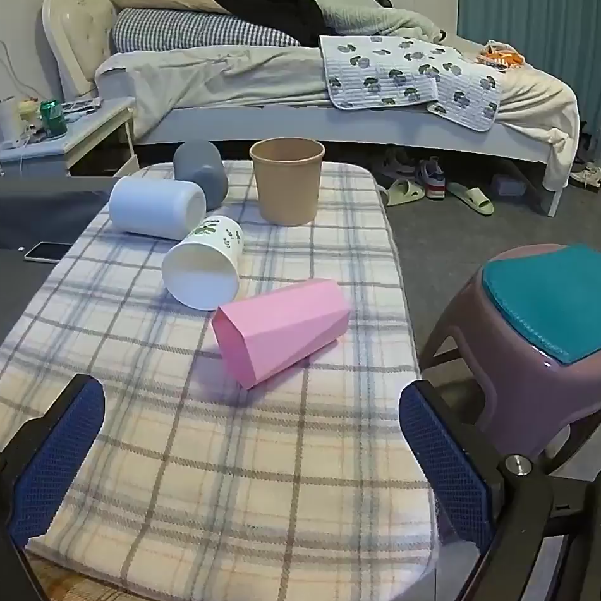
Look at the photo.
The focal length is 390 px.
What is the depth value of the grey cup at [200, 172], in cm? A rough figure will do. ~48 centimetres
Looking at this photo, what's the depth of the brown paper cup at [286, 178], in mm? ~429 millimetres
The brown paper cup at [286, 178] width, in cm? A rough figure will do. ~8 centimetres
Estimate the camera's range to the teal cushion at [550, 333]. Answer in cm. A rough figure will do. ~35 centimetres
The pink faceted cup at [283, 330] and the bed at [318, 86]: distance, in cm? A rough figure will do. ~123 centimetres
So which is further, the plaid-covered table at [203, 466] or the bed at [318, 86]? The bed
